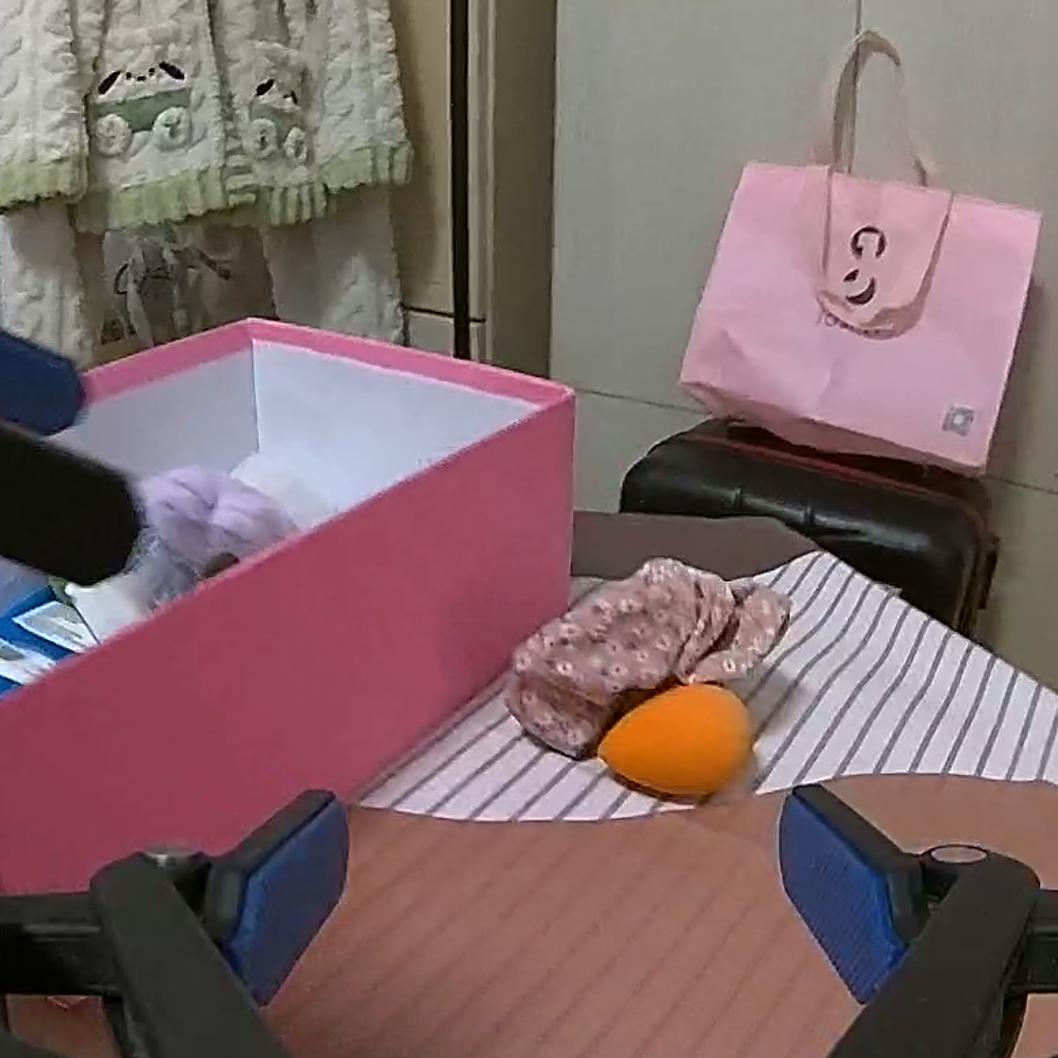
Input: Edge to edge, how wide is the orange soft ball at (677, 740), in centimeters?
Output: About 5.1 centimeters, judging by the image.
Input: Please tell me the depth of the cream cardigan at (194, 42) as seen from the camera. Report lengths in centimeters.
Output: 100.5 centimeters or so.
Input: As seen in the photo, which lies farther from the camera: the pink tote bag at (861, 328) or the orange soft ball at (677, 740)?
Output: The pink tote bag, I'd say.
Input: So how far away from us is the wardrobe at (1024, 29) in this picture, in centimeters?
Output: I'd say 80.6 centimeters.
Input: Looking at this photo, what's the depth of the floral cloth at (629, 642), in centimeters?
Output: About 35.0 centimeters.
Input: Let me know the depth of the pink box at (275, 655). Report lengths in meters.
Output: It's roughly 0.297 meters from the lens.
